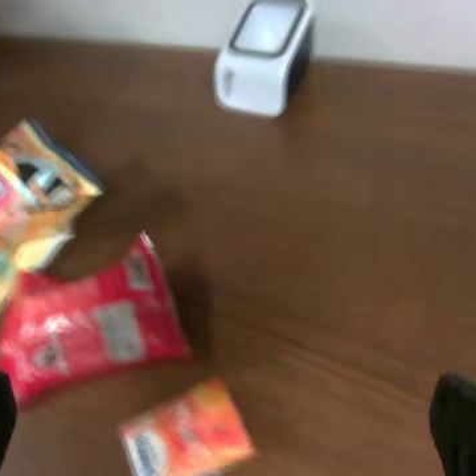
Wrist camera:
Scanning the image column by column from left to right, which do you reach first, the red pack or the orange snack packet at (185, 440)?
The red pack
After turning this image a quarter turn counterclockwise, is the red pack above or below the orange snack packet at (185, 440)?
Below
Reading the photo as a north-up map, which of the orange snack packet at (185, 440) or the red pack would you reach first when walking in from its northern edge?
The red pack
